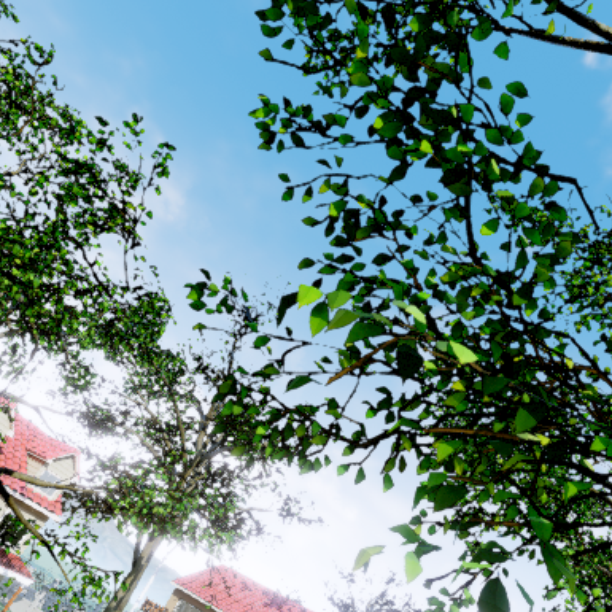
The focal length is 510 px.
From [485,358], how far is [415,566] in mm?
1508

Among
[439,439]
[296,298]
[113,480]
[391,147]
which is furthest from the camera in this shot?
[113,480]

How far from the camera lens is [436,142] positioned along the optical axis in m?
2.64

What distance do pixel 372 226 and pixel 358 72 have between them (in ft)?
2.58

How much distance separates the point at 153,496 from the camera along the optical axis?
954 centimetres

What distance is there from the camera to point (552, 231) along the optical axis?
218cm

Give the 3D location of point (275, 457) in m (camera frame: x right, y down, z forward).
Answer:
(-0.20, 1.09, 3.77)

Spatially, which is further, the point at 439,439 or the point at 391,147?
the point at 439,439

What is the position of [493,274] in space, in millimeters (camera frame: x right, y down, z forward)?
(885, -154, 2314)

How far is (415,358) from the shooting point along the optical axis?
3.46 feet

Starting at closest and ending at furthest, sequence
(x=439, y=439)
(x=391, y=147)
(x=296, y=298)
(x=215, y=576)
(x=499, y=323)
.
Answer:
(x=296, y=298) < (x=391, y=147) < (x=499, y=323) < (x=439, y=439) < (x=215, y=576)

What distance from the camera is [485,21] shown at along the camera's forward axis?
6.84 feet

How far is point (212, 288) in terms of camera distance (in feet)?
11.1

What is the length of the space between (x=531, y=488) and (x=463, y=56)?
2.47 m

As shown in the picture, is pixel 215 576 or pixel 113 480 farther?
pixel 215 576

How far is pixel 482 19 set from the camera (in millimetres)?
2076

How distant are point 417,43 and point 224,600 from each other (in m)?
50.5

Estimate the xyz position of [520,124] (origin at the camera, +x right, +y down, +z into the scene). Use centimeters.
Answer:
(99, -83, 224)

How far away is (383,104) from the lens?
2.39 meters

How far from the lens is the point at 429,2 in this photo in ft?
6.85

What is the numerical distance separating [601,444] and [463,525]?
797 millimetres

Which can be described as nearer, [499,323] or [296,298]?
[296,298]

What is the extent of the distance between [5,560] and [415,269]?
3067 cm
